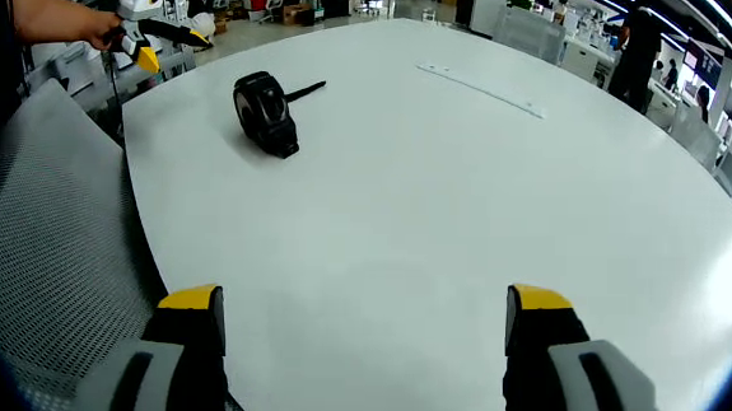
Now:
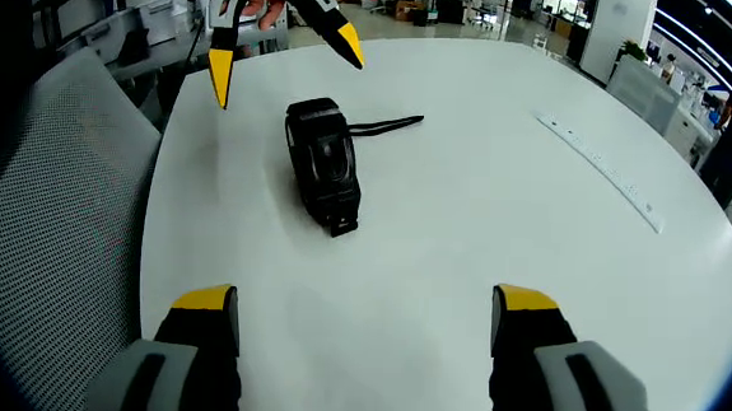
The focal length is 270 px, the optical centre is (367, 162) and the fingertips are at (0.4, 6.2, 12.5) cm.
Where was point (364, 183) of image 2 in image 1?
[297, 122]
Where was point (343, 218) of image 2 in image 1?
[288, 143]
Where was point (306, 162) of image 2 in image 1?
[257, 109]
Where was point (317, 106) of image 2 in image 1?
[256, 75]
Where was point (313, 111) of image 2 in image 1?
[255, 78]
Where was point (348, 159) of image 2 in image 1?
[283, 103]
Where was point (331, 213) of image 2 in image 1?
[280, 140]
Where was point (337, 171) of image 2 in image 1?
[279, 109]
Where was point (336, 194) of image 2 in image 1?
[281, 125]
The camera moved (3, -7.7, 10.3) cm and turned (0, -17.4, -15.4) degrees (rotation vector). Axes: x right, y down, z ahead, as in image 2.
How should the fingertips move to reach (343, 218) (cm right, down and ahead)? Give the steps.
Same point in image 1: (288, 143)
Lens distortion: small
Corrected for the turn = (288, 143) rotated by (0, 17.4, 15.4) degrees = (379, 135)
Parallax in y = 135 − 218 = -83 px
Pixels from centre = 135 − 162 = -27 px
Depth = (focal length × move down − pixels from centre × move ahead) ÷ parallax = (270 × (-7.7) − (-27) × 10.3) ÷ (-83) = (-2079 − (-278.1)) ÷ (-83) = -1800.9 ÷ (-83) = 21.7 cm
Right of the camera = (x − centre x) × depth ÷ focal length = (343 − 367) × 21.7 ÷ 270 = -1.9 cm
Down from the camera = (y − centre y) × depth ÷ focal length = (218 − 162) × 21.7 ÷ 270 = 4.5 cm
Offset = (right, down, depth) − fingertips = (-1.9, 4.5, 21.7) − (0.4, 6.2, 12.5) = (-2.3, -1.7, 9.2) cm
Is that point where the fingertips would close? no
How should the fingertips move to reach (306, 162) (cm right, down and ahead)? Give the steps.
Same point in image 1: (257, 109)
Lens distortion: too large to triangulate
Depth ≈ 19.1 cm
Right of the camera ≈ -4.5 cm
Down from the camera ≈ -0.1 cm
Offset = (right, down, depth) − fingertips = (-4.5, -0.1, 19.1) − (0.4, 6.2, 12.5) = (-4.9, -6.3, 6.6) cm
Is that point where the fingertips would close? no
